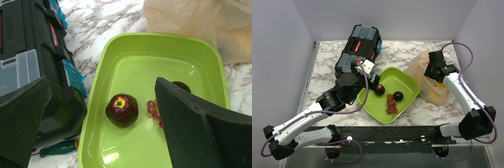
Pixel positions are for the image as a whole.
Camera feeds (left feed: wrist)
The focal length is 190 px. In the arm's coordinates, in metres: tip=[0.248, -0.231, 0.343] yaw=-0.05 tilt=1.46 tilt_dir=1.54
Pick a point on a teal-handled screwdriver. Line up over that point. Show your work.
Teal-handled screwdriver: at (58, 149)
Where the gripper would land: (122, 146)
Gap right in the picture: about -0.140 m
Gap up in the picture: about -0.008 m
Picture right, in the arm's axes = (cos(yaw), sin(yaw)) = (cos(-0.05), sin(-0.05)) = (0.999, -0.050)
Picture up, in the arm's axes = (-sin(yaw), cos(yaw)) = (0.050, 0.999)
Move = gap right * picture right + gap up * picture up = -0.140 * (0.999, -0.050) + (-0.008) * (0.050, 0.999) = (-0.140, -0.001) m
Goal = tip + move = (0.248, -0.231) + (-0.140, -0.001) = (0.108, -0.232) m
Distance to move = sqrt((-0.140)^2 + (-0.001)^2) = 0.140 m
Lined up before the move (within 0.02 m)? 0.140 >= 0.02, so no
